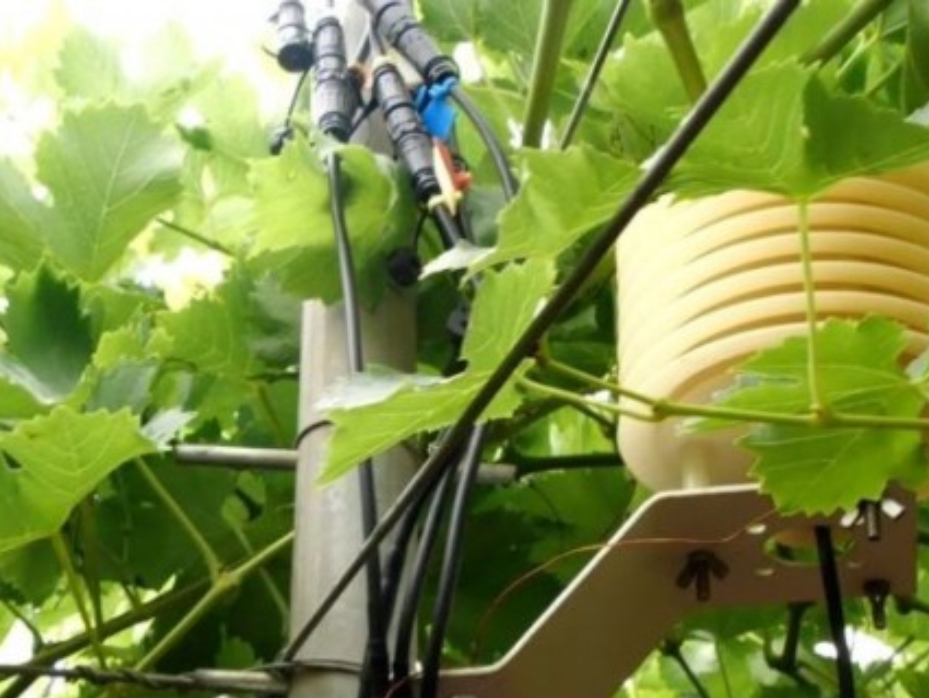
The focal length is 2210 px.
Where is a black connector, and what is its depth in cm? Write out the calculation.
Pixel: (407, 132)
Edge pixels: (381, 62), (431, 200)
Span in pixels = sqrt((431 - 381)^2 + (200 - 62)^2) = 147 px
Physical span ≈ 5.5 cm
Depth = focal length * physical span / span in pixels = 2210 * 5.5 / 147 = 82.7 cm
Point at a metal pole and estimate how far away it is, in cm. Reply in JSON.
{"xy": [331, 552], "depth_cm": 78.8}
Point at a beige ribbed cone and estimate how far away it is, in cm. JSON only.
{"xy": [761, 303], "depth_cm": 67.0}
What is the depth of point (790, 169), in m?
0.614
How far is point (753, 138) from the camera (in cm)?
60.4
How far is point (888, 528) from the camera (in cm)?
71.4
